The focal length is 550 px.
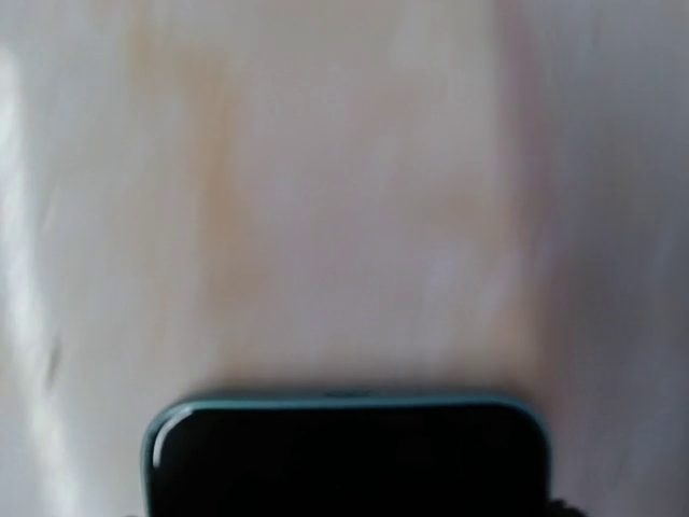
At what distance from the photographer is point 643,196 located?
107mm

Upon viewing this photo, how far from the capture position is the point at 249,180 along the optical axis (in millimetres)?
100

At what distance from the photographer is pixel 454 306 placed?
0.10 metres

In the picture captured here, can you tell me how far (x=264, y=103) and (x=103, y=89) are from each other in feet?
0.10

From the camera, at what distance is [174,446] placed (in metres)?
0.09

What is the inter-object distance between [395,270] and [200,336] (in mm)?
38

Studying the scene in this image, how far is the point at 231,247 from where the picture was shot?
3.92 inches

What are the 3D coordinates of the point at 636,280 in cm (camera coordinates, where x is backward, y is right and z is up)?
(-10.7, 6.2, -0.5)

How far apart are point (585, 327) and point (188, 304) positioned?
7.8 centimetres

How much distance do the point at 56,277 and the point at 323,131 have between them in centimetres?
5.7

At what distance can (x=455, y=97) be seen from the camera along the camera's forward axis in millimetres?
103

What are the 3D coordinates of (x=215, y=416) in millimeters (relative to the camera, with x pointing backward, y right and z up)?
(-88, -20, -26)

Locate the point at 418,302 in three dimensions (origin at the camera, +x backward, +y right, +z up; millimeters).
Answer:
(-103, 15, -8)

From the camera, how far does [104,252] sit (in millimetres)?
98

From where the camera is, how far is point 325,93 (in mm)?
100

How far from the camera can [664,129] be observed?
0.350 ft

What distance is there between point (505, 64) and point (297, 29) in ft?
0.14
